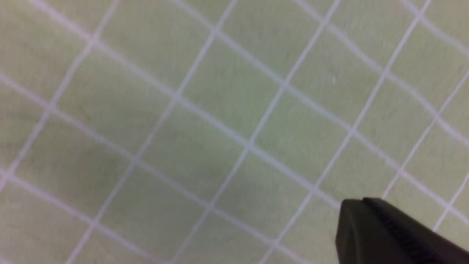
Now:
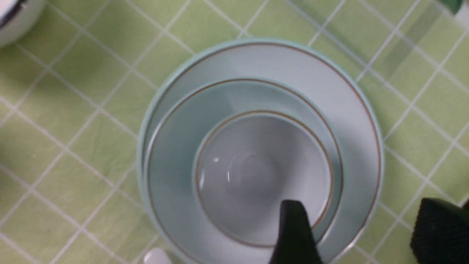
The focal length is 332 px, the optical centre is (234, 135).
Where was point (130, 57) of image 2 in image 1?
out of view
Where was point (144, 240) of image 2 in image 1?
out of view
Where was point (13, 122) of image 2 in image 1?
out of view
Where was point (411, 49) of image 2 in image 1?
out of view
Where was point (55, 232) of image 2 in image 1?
out of view
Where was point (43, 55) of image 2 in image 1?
out of view
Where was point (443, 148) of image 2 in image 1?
out of view
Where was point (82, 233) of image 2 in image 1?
out of view
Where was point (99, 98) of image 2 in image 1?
out of view
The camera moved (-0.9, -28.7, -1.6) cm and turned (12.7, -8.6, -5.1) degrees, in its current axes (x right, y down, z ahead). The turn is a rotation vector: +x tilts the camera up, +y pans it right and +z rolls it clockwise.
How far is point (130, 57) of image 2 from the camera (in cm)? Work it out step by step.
Match in image 1: out of view, so can't triangulate
Depth ~ 21.9 cm
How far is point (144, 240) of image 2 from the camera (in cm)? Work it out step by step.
Match in image 1: out of view, so can't triangulate
Depth ~ 21.6 cm
